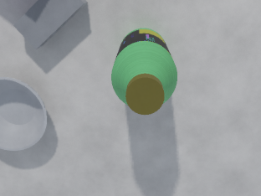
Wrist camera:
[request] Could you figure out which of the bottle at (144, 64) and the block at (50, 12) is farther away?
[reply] The block.
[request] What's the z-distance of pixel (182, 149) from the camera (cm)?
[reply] Approximately 47.9 cm.
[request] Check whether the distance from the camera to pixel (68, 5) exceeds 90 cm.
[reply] No.
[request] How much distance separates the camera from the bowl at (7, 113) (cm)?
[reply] Approximately 46.5 cm.
